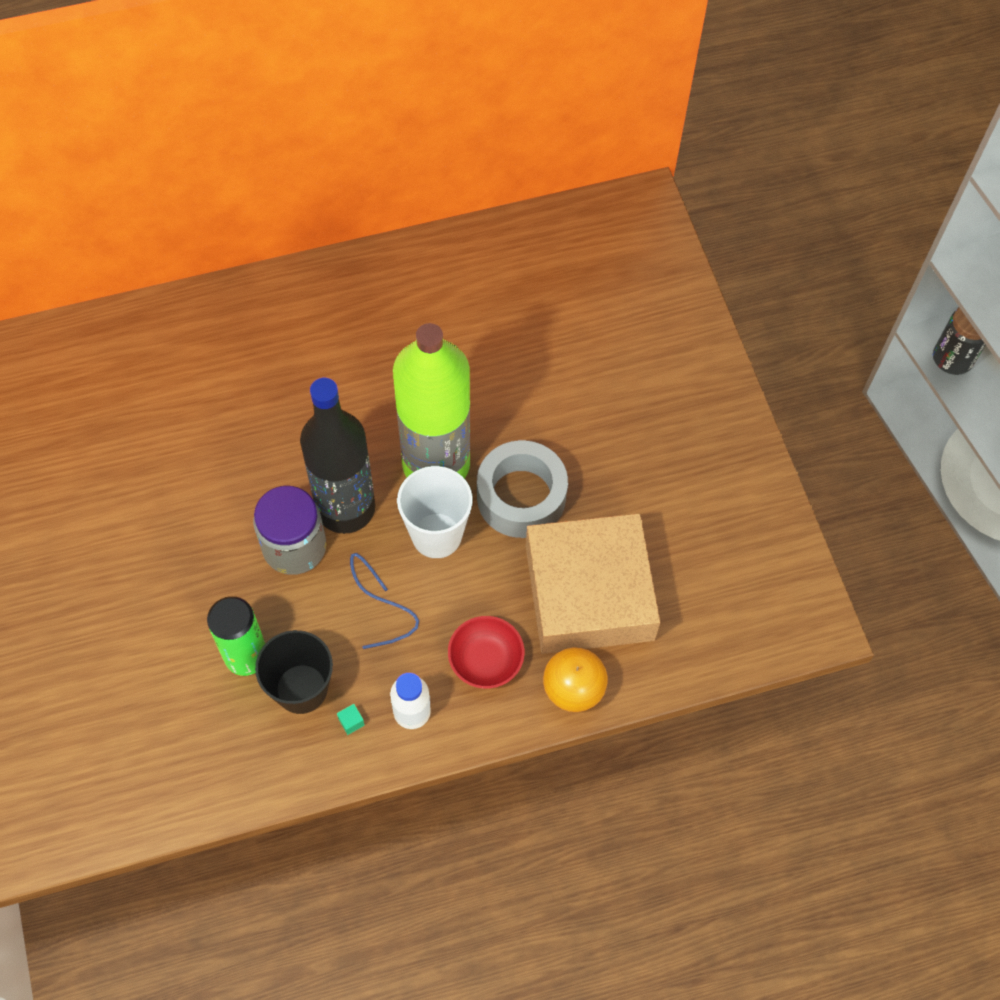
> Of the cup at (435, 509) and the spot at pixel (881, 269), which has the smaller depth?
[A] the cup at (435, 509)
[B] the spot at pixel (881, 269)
A
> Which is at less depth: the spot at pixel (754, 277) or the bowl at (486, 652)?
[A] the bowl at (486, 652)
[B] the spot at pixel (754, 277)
A
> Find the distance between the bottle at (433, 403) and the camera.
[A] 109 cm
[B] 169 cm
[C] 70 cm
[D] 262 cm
B
